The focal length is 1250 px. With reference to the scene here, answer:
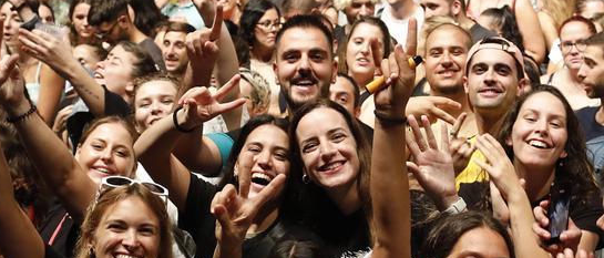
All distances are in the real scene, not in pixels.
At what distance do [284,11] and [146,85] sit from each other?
214cm

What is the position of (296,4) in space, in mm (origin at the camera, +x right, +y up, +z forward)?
(-30, 709, 7168)

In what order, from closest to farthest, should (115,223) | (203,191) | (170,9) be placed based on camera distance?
(115,223) < (203,191) < (170,9)

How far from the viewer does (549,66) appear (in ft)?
24.2

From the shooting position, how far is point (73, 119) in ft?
18.9

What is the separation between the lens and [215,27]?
189 inches

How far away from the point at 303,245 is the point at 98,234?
0.66 meters

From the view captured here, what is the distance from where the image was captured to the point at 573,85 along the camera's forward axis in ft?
20.0

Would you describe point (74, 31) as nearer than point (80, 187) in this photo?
No

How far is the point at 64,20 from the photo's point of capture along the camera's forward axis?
9.75m

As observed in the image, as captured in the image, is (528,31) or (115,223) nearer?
(115,223)

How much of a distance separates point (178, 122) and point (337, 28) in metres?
3.72

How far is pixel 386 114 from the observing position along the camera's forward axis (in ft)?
11.0

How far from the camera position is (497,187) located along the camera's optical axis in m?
3.94

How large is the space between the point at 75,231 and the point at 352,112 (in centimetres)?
169

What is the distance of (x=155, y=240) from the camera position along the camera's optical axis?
3.73m

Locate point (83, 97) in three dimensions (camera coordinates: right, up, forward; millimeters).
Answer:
(-889, 125, 5160)

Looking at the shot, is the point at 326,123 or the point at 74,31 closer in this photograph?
the point at 326,123

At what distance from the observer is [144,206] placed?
147 inches

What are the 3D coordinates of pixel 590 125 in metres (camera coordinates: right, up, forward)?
(1.29, 0.02, 5.52)

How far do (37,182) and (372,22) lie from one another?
2.15 metres

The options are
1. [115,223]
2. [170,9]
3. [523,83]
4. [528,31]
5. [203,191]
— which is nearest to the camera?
[115,223]

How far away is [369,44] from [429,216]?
2149 millimetres
